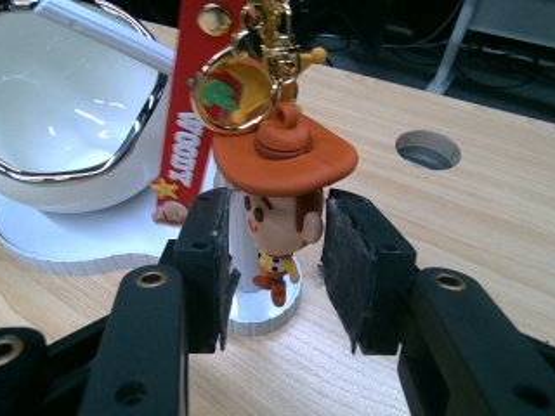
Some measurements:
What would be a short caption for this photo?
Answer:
Cowboy keychain between gripper fingers
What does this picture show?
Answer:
A black two-fingered gripper is around a cowboy figure keychain with a red strap, above a light wooden table with a shiny white bowl-like container on it.
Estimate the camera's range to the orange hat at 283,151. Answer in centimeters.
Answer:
about 8.4cm
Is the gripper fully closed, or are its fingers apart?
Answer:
Its fingers are apart
